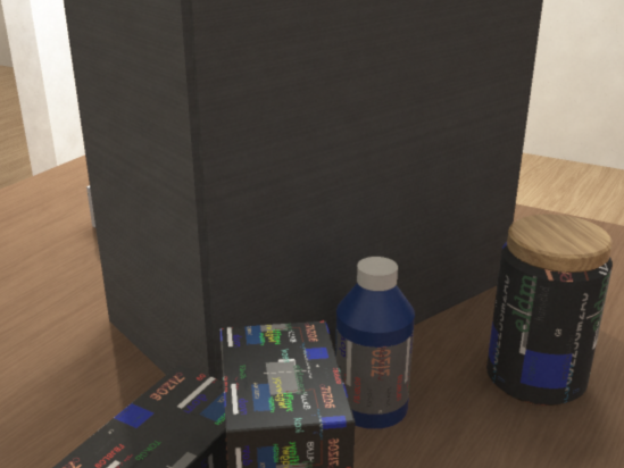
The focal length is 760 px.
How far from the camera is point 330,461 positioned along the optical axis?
37.8 centimetres

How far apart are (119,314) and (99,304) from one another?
0.068 metres

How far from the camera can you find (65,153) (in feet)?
7.696

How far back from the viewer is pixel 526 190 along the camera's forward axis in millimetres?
2818

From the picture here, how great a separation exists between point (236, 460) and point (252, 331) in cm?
8.9

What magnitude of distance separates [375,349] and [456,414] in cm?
10.6

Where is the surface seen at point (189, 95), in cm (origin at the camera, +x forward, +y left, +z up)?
(50.0, 8.1, 9.1)

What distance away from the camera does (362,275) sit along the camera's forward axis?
22.46 inches

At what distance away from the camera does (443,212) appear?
713mm

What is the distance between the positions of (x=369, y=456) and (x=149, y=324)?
225mm

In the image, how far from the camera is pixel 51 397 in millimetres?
640

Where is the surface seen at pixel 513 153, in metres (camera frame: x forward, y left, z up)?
(0.751, -0.193, 0.077)

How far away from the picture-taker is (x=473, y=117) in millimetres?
692

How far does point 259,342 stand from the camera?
42.9cm

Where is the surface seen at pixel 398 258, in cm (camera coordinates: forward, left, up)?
(69.3, -7.8, -2.2)

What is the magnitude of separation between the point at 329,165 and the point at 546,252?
175 millimetres

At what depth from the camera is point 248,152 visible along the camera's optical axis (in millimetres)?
543
